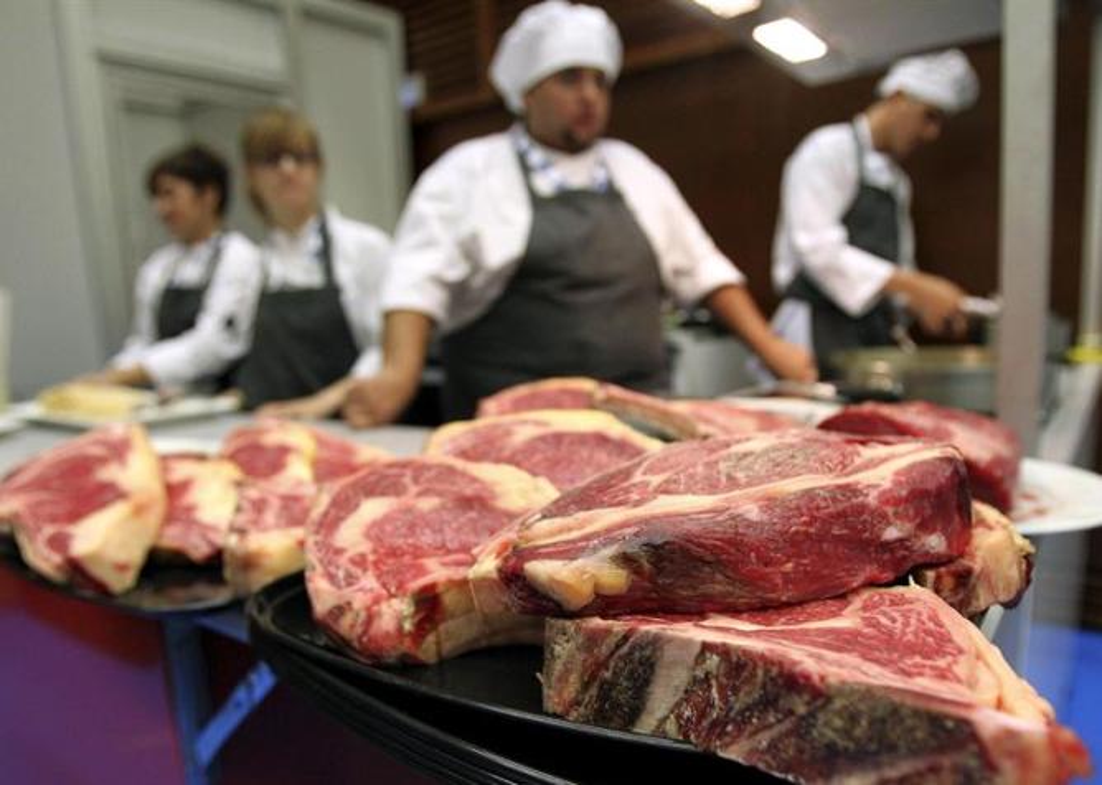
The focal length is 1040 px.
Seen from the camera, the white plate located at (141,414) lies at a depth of 83.3 inches.
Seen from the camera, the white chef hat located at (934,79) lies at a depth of 100.6 inches.
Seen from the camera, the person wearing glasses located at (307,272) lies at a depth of 102.8 inches.
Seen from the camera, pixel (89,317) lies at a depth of 124.8 inches.
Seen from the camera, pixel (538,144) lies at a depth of 82.4 inches.
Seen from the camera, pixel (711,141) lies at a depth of 131.4 inches.
